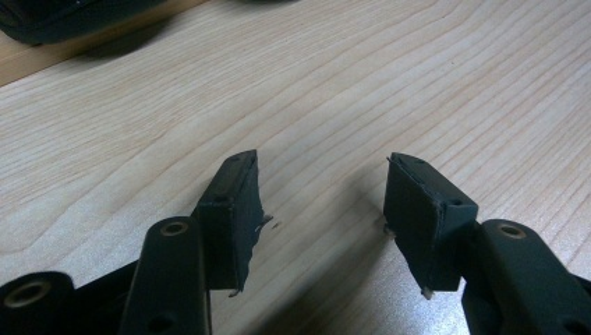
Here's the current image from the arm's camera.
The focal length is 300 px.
The distance from the camera to the surface at <321, 83> is 13.5 cm.
Measured in 3D, the distance from the surface at <200, 240> to the surface at <471, 41> is 16.2 cm.
When the surface at <177, 210> and the surface at <520, 229> are compared by distance to the camera, the closer is the surface at <520, 229>.
Measured from the camera, the farther of the surface at <184, 103> and the surface at <471, 41> is the surface at <471, 41>.
